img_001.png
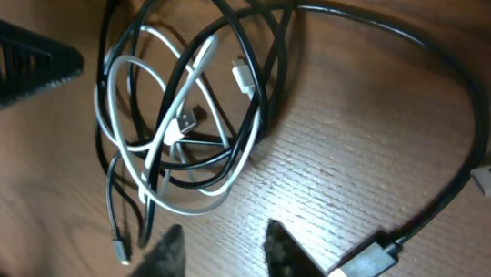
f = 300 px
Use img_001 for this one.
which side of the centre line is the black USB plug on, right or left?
Right
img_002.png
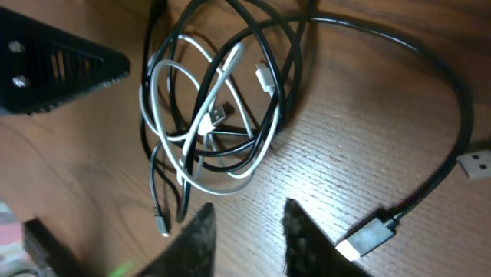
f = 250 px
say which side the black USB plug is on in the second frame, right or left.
Right
